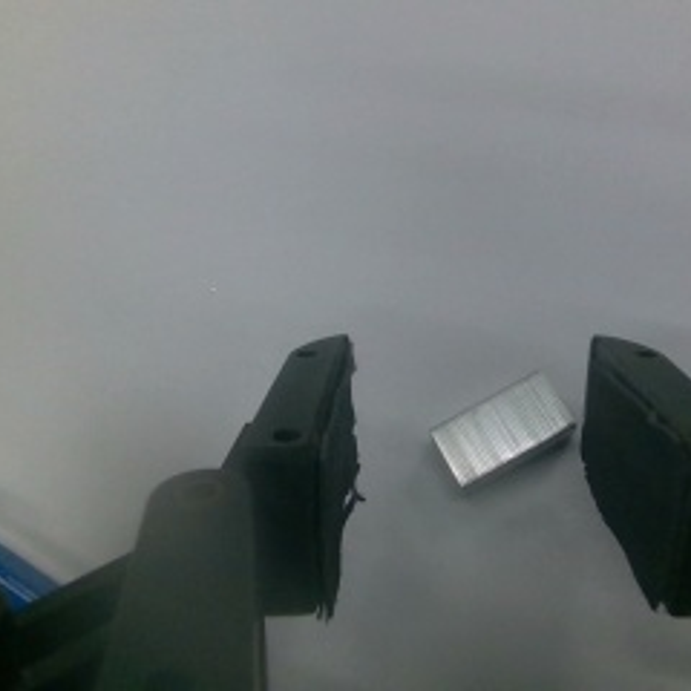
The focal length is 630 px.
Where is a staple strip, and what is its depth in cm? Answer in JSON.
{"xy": [502, 427], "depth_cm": 11.3}
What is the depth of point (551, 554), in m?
0.11
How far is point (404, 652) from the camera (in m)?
0.11
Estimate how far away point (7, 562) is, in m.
0.11
